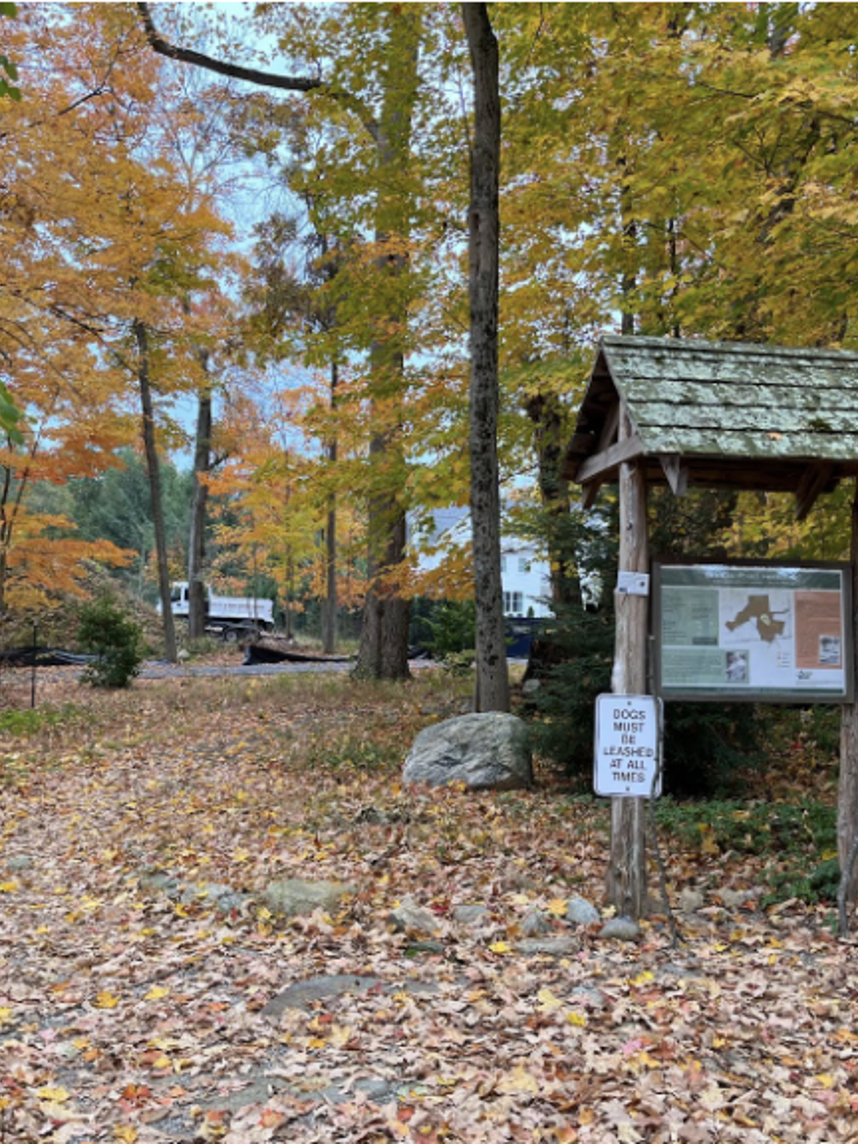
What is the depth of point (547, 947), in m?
5.211
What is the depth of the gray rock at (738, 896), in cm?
609.8
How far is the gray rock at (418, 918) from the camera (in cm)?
552.0
